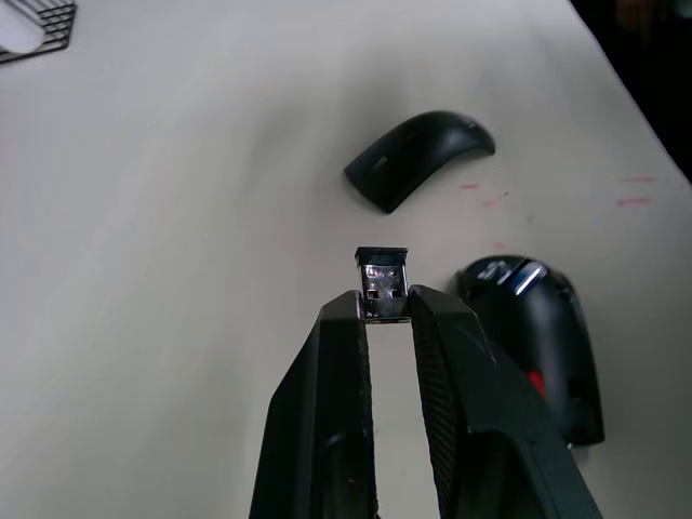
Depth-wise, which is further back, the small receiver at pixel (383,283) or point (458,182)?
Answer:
Point (458,182).
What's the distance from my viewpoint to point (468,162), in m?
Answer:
Approx. 0.300 m.
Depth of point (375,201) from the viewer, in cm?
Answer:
Approx. 27.7 cm.
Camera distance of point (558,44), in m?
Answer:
Approx. 0.383 m.
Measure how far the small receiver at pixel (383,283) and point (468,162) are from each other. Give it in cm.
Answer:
Approx. 22.6 cm.
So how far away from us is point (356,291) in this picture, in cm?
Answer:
Approx. 10.1 cm.
